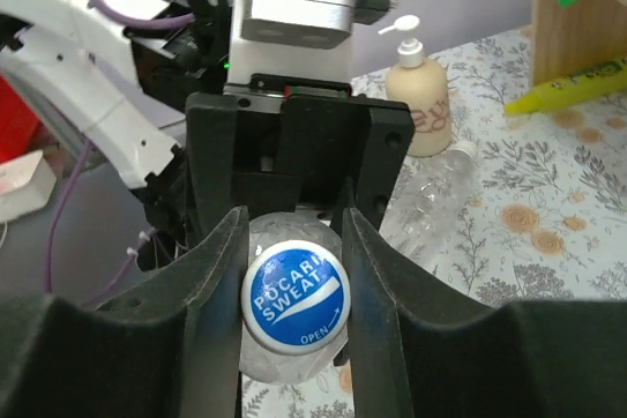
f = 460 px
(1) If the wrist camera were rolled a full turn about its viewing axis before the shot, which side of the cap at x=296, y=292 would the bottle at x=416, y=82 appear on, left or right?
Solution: right
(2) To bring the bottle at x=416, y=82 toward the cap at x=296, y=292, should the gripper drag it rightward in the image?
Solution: no
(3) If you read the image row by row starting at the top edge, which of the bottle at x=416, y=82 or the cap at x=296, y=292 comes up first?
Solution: the bottle
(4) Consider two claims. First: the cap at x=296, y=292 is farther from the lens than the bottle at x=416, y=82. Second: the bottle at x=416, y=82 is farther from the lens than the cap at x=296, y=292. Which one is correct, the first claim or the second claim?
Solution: the second claim
